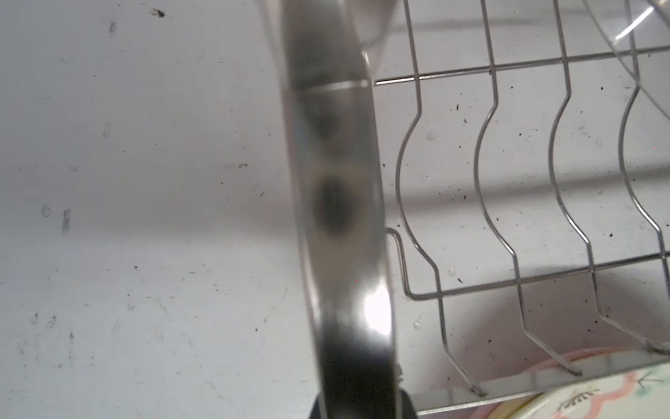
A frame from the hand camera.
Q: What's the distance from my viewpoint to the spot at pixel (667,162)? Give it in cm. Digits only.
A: 19.8
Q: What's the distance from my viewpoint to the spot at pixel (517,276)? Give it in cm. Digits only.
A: 19.7
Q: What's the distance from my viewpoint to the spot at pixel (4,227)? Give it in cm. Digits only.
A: 19.6
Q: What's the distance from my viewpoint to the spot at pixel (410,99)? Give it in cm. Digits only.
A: 19.7
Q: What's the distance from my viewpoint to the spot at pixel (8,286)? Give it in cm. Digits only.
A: 19.5
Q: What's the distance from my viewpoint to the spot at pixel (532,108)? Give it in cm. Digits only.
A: 19.5
